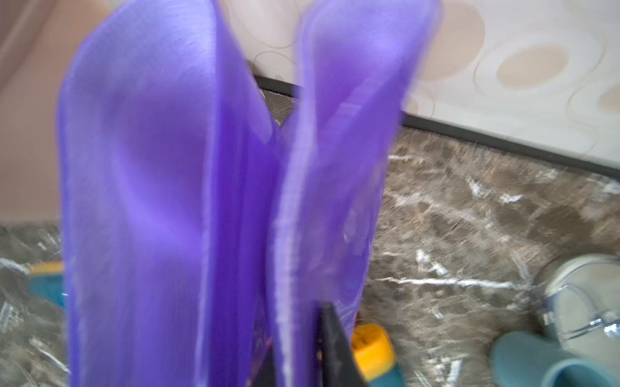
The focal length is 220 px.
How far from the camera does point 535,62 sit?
240 millimetres

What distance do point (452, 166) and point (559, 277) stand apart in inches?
6.99

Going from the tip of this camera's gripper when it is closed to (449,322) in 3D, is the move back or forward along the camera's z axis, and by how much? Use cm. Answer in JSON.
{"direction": "forward", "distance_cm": 19.3}

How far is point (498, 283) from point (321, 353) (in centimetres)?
34.0

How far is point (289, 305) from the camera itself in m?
0.07

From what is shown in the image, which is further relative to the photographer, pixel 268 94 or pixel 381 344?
pixel 268 94

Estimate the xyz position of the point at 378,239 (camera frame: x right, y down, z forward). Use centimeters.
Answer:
(10.2, 6.5, 31.8)

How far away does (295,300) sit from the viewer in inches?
2.99

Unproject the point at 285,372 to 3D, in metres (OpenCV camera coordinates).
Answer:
(-0.007, 0.049, 0.063)

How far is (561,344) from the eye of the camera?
25.9 centimetres

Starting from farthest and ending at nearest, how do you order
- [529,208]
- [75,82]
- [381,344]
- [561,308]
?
[529,208] > [561,308] > [381,344] > [75,82]

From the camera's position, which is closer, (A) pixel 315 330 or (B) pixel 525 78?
(A) pixel 315 330

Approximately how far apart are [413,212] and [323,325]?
285 mm

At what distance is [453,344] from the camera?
0.28 metres

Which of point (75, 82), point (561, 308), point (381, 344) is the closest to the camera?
point (75, 82)

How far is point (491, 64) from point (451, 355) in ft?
1.13

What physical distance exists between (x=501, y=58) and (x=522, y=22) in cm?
4.1

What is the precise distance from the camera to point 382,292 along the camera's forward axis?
303 millimetres

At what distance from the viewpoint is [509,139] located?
33.4 centimetres

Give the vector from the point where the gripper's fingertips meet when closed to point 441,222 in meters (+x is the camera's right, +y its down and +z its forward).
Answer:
(0.193, -0.010, 0.220)

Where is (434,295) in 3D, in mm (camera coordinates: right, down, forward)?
(172, 132, 296)

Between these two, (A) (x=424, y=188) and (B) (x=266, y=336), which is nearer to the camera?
(B) (x=266, y=336)

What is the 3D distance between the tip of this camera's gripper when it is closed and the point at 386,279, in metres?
0.25

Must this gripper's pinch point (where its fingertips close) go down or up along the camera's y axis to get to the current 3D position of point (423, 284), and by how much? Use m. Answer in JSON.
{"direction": "down", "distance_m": 0.069}

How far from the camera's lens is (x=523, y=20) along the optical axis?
8.31 inches

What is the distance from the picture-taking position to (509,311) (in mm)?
284

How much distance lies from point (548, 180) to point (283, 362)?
439mm
